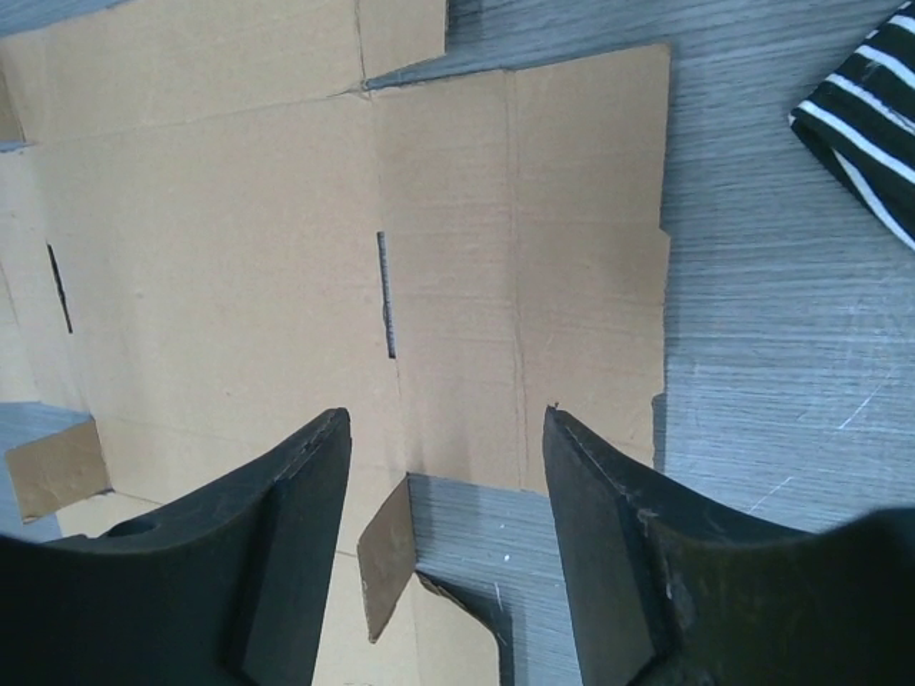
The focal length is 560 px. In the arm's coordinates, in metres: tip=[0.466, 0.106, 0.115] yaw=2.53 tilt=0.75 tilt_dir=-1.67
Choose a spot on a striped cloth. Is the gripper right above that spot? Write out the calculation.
Striped cloth: at (855, 122)
Where the gripper would land: (543, 342)
Offset right in the picture ≈ 0.097 m
Offset up in the picture ≈ 0.078 m
Picture right, in the arm's axes = (cos(yaw), sin(yaw)) = (cos(2.53), sin(2.53)) = (-0.819, 0.574)
Picture up, in the arm's axes = (-sin(yaw), cos(yaw)) = (-0.574, -0.819)
Move = offset right * picture right + offset up * picture up = 0.097 * (-0.819, 0.574) + 0.078 * (-0.574, -0.819) = (-0.124, -0.008) m
Target = tip + move = (0.466, 0.106) + (-0.124, -0.008) = (0.342, 0.098) m
Distance to move = sqrt((-0.124)^2 + (-0.008)^2) = 0.124 m
Lined up (within 0.02 m)? 0.124 >= 0.02, so no
